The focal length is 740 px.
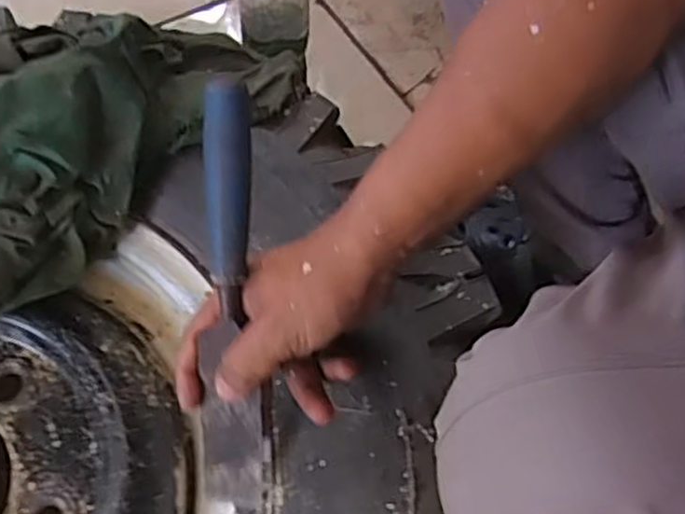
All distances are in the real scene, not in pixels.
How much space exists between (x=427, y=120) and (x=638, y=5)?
0.114m

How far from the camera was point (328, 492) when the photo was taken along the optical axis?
435mm

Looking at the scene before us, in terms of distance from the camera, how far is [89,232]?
1.705ft

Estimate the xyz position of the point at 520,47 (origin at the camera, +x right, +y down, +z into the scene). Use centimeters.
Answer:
(8.8, -10.4, 36.7)

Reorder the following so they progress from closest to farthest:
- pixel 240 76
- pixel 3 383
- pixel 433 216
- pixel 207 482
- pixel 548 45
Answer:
pixel 548 45 < pixel 433 216 < pixel 207 482 < pixel 3 383 < pixel 240 76

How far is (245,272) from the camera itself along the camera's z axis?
1.346 feet

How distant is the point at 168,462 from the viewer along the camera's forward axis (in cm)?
48.3

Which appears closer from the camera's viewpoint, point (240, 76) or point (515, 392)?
point (515, 392)

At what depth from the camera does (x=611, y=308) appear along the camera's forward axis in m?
0.313

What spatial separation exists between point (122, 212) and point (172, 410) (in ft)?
0.469

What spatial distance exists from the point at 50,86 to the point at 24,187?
2.65 inches

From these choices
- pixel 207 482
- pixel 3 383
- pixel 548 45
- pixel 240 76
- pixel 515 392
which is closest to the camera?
pixel 515 392

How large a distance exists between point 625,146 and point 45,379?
1.412 feet

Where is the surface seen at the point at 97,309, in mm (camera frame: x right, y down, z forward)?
(-185, 39, 554)

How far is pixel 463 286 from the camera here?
1.678 feet

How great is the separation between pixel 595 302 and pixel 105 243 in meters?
0.350

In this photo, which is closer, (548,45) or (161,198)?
(548,45)

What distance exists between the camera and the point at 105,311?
0.558m

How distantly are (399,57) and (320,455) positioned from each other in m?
0.563

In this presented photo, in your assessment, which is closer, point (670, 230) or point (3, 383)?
point (670, 230)

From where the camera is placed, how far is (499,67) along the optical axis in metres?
0.371

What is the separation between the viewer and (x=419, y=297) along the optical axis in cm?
50.3

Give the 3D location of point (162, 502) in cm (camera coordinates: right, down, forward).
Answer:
(-11.5, 15.6, 47.2)
